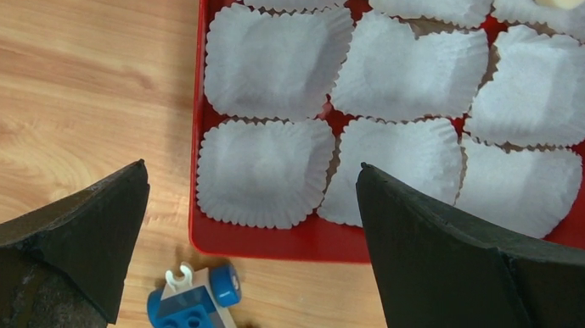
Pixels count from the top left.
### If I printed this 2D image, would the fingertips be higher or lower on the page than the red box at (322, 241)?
Higher.

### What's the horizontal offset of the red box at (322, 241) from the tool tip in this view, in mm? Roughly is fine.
Right 41 millimetres.

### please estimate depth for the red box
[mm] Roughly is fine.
217 millimetres.

